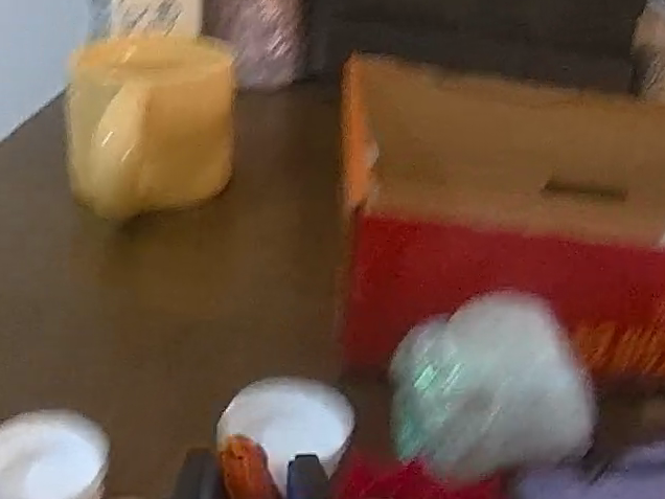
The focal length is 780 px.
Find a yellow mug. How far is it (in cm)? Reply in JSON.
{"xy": [147, 101], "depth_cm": 38.8}
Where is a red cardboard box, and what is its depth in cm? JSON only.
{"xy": [473, 182], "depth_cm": 48.2}
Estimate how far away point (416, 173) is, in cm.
48.8
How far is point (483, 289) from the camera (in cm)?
27.9
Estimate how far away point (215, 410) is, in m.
0.286
